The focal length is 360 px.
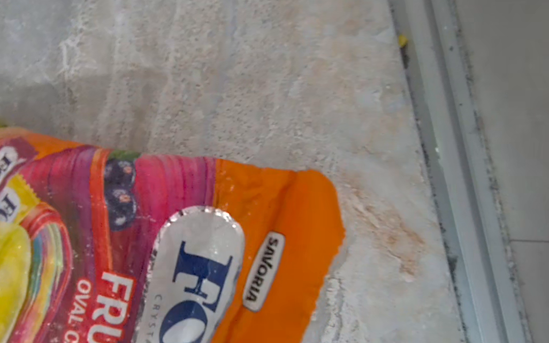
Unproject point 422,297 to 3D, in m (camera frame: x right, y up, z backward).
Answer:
(0.068, -0.058, -0.192)

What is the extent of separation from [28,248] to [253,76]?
12.5cm

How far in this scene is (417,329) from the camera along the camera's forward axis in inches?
7.47

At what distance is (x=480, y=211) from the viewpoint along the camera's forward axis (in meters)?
0.245

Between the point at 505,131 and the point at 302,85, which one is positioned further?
the point at 505,131

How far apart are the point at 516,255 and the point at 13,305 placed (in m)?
0.272

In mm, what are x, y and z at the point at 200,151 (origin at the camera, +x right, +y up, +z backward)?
(-37, 8, -171)

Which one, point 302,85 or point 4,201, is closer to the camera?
point 4,201

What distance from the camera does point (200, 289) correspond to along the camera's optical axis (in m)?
0.111

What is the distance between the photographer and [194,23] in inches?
7.02

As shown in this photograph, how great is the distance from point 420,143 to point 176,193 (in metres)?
0.135

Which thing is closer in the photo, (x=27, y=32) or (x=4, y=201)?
(x=4, y=201)

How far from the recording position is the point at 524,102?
0.238 meters

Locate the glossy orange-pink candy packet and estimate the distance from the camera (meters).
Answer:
[48, 268], 0.100 meters

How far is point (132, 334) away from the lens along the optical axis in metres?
0.103

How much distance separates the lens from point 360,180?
19.1 centimetres

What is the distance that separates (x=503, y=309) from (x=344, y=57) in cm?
16.3

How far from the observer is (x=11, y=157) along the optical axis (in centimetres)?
11.2
